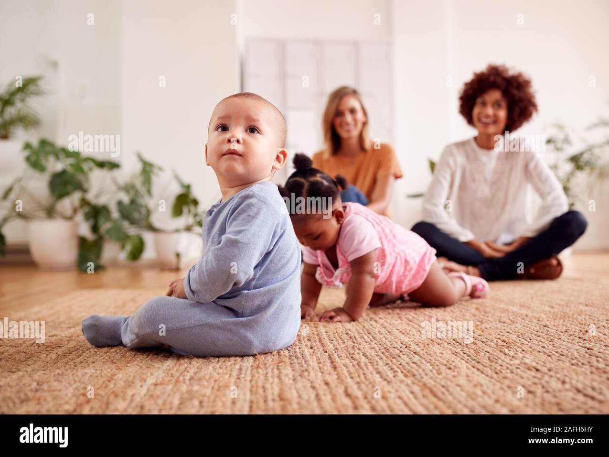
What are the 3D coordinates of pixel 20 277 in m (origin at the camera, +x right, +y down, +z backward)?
(-1.64, 0.28, -2.92)

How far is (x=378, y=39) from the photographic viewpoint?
4.10m

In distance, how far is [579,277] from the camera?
2.33m

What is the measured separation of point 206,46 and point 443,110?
1.98 meters

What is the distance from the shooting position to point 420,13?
4.20 meters

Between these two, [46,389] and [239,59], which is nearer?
[46,389]

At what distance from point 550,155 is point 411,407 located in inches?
170

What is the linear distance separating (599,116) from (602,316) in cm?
381

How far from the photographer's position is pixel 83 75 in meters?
4.06

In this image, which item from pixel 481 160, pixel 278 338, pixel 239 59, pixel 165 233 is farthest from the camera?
pixel 239 59

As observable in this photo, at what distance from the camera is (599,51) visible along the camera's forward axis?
4.52 metres

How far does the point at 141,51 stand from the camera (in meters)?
3.85

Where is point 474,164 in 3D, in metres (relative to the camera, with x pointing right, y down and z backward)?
(0.80, -0.30, -2.38)

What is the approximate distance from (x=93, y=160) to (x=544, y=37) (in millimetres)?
3911

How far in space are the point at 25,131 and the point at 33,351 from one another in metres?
3.66

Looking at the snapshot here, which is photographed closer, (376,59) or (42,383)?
(42,383)

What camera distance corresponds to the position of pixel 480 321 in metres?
1.26

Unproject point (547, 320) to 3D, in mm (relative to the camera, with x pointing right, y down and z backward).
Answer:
(599, 228, -1245)

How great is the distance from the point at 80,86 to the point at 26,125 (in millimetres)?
509

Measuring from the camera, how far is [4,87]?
13.3ft

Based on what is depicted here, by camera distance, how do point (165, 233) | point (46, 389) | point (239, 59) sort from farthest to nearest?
point (239, 59) > point (165, 233) > point (46, 389)

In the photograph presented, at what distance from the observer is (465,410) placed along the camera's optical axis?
63cm

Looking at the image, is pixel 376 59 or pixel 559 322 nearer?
pixel 559 322
